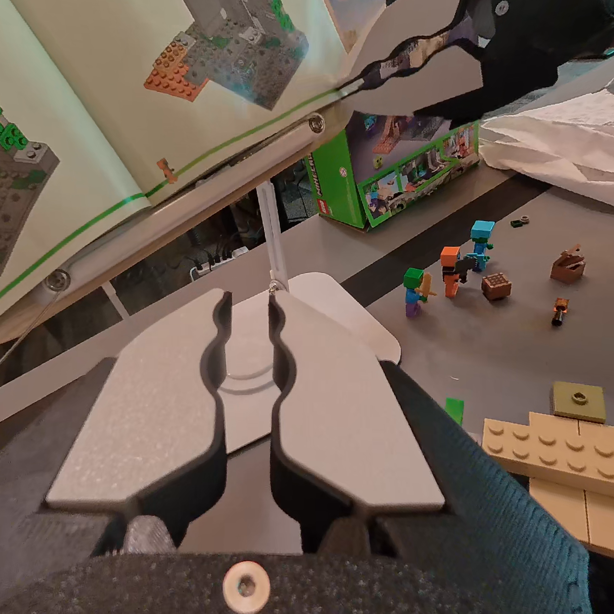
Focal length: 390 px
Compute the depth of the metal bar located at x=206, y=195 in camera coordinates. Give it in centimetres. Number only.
22.3
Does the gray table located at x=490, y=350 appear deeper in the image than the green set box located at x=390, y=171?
No.
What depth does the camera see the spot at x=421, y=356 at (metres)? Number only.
0.320
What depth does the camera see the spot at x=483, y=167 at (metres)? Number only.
0.528
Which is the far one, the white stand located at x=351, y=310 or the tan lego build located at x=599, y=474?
white stand
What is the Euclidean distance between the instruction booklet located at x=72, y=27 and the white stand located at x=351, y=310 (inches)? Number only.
11.2
